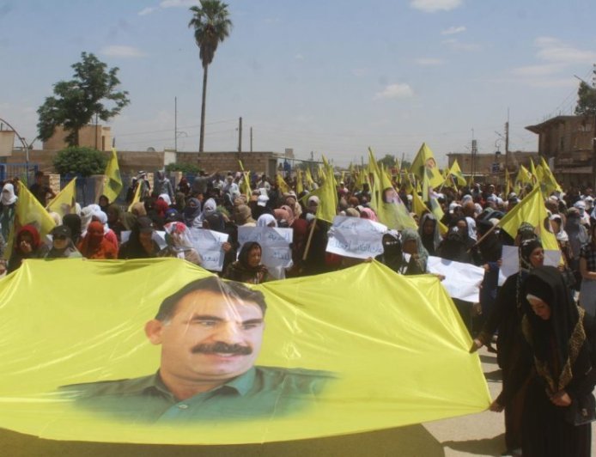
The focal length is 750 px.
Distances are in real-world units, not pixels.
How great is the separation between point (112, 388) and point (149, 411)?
0.39 m

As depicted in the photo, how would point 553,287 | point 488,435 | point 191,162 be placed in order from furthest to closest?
point 191,162 > point 488,435 > point 553,287

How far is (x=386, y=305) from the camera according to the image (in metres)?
5.37

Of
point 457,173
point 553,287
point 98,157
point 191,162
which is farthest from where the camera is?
point 191,162

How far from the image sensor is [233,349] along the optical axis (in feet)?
15.6

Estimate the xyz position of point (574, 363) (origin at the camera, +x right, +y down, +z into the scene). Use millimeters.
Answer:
(1483, 726, 4012)

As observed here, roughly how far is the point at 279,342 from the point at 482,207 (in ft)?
38.9

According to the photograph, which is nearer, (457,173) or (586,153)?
(457,173)

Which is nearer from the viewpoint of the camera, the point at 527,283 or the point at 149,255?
the point at 527,283

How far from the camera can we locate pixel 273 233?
845cm

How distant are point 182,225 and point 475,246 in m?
3.27

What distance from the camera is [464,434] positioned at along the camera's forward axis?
5.51 metres

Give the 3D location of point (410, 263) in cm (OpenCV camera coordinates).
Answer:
(111, 34, 738)

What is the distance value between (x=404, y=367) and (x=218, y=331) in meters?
1.21

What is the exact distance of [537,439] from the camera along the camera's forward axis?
169 inches

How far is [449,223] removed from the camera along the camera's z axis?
1031cm

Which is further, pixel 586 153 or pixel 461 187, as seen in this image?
pixel 586 153

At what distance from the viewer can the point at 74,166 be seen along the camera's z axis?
2967 cm

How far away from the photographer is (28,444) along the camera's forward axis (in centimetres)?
499

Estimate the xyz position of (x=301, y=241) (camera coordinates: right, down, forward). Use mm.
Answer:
(36, 161, 9055)

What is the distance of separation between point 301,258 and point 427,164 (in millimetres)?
7326

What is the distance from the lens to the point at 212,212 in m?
10.1

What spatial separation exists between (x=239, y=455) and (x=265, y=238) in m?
3.81
